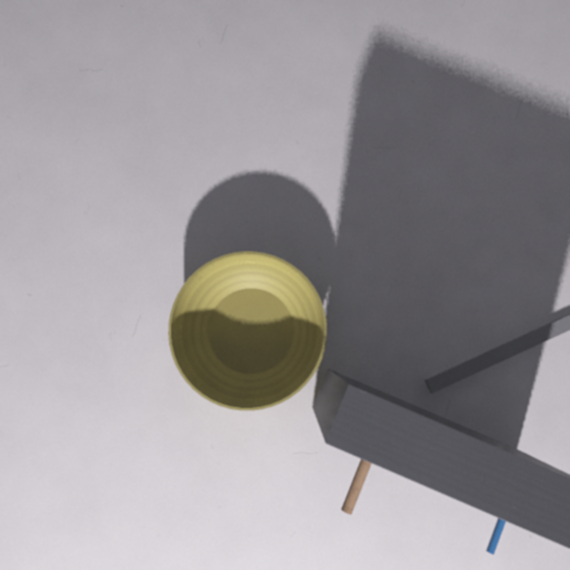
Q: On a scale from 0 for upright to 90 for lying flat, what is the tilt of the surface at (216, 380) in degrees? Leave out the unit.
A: 43
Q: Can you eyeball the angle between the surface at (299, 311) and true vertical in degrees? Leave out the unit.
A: 51
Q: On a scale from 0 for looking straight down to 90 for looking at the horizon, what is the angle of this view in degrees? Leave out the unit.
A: 6
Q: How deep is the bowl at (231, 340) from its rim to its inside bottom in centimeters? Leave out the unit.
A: 3.7
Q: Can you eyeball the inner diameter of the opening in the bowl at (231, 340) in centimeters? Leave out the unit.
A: 10.8
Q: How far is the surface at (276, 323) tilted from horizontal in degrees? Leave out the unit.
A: 0
